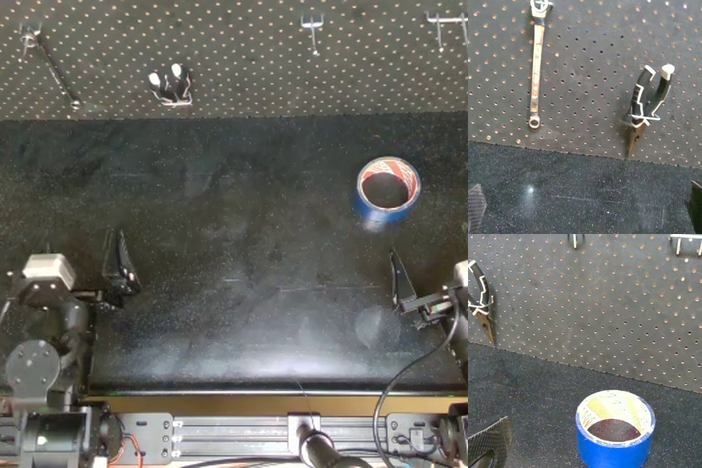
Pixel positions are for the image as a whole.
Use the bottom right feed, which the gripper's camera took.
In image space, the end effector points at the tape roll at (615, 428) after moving down.
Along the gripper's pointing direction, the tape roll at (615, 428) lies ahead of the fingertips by 14 centimetres.
